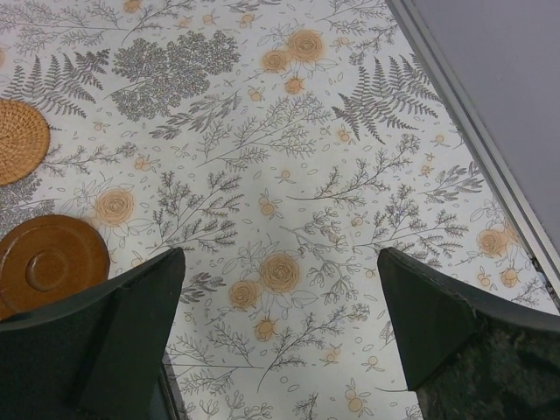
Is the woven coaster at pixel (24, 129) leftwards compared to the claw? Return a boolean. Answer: True
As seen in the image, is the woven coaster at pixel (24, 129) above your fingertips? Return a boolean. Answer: True
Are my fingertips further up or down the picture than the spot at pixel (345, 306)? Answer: Up
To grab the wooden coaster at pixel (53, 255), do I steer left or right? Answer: Left
